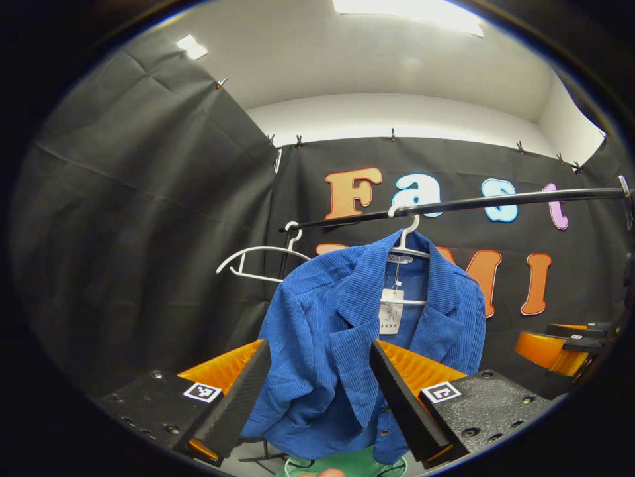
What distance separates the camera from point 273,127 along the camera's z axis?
2108 millimetres

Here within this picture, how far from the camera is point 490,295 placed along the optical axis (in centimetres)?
55.3

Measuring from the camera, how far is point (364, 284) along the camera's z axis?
0.294 meters

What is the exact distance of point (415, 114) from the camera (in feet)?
5.204

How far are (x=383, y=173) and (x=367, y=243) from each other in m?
0.390

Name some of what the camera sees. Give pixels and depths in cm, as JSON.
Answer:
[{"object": "blue jacket", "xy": [358, 344], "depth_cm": 26.6}, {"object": "black rail", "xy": [464, 204], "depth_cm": 26.9}]

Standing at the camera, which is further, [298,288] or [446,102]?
[446,102]

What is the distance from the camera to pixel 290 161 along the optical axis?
1.185 metres

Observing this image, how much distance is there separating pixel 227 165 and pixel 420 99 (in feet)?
7.188

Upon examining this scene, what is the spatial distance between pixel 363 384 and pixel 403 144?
111.6 cm

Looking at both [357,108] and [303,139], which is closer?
[303,139]

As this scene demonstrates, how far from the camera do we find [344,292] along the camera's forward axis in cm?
30.7

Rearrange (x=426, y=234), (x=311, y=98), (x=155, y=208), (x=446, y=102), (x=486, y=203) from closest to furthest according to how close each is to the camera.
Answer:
(x=486, y=203) < (x=155, y=208) < (x=426, y=234) < (x=446, y=102) < (x=311, y=98)

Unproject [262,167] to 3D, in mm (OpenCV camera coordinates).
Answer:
(-301, -439, 1077)

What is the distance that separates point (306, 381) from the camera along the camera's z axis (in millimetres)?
251

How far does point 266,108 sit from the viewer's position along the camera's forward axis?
229.3 centimetres

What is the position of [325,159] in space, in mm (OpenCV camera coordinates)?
(39, -489, 1079)

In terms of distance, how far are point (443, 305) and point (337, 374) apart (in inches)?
8.07
